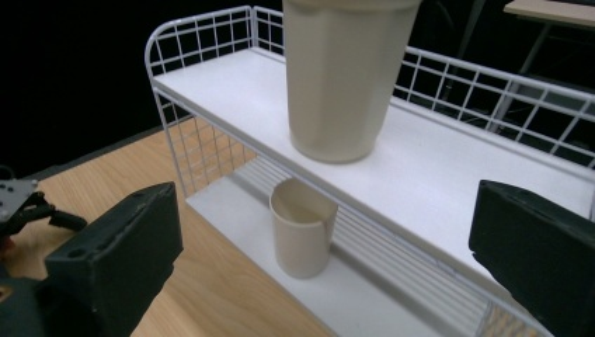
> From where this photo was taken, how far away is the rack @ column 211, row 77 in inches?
From the viewpoint of this photo, the rack @ column 211, row 77 is 13.2 inches away.
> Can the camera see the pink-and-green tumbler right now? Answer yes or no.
no
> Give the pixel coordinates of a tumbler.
column 344, row 77
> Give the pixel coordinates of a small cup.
column 302, row 235
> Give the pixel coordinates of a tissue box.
This image doesn't seem to have a tissue box in it.
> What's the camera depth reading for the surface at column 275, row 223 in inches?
The z-distance from the camera to the surface at column 275, row 223 is 12.2 inches.
